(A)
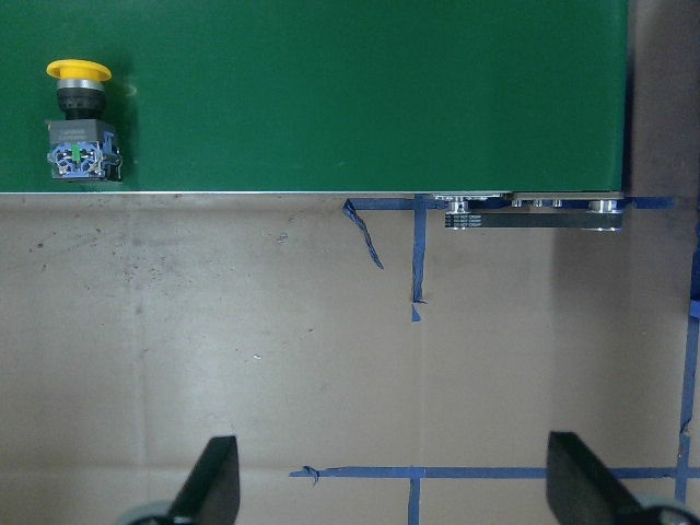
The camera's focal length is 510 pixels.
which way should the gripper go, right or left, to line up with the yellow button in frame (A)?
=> left
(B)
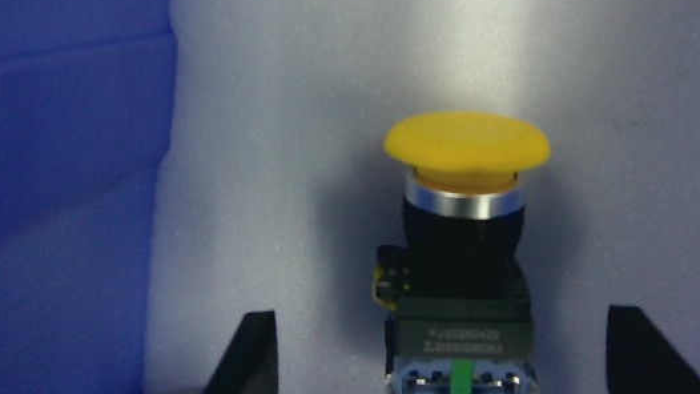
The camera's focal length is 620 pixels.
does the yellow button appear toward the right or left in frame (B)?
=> right
